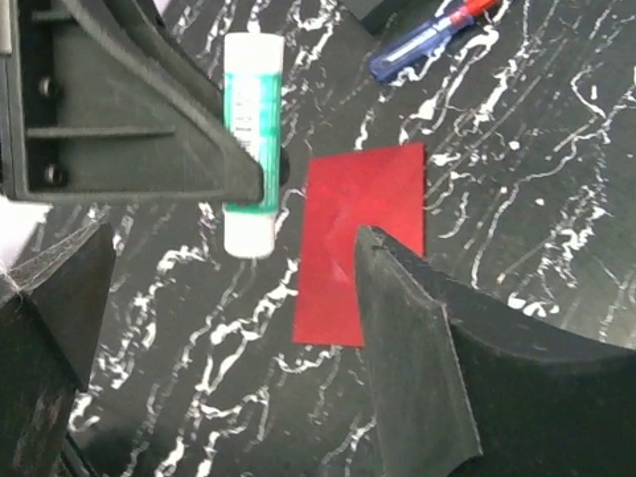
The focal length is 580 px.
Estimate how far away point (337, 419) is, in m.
0.433
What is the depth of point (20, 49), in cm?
18.6
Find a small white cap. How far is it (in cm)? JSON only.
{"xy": [249, 229], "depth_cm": 19.6}
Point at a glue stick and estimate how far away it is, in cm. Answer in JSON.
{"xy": [253, 50], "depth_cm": 18.5}
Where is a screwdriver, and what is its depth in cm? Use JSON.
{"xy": [433, 35], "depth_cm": 49.2}
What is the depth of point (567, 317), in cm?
36.9
